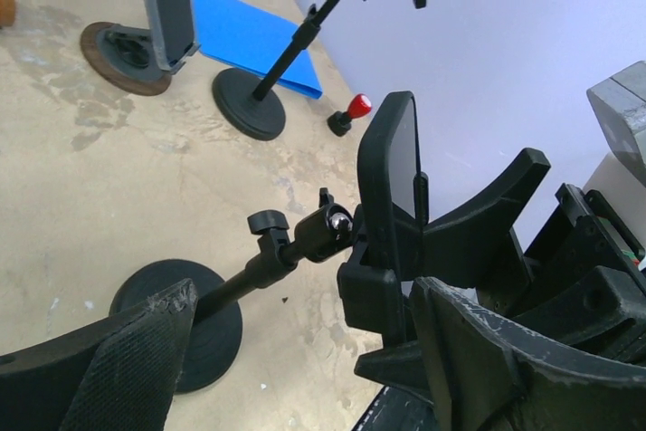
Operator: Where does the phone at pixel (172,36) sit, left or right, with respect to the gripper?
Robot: Left
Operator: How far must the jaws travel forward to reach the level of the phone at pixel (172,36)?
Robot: ~31 cm
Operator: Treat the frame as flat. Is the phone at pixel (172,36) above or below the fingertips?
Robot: Above
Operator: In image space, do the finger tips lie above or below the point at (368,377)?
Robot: Above
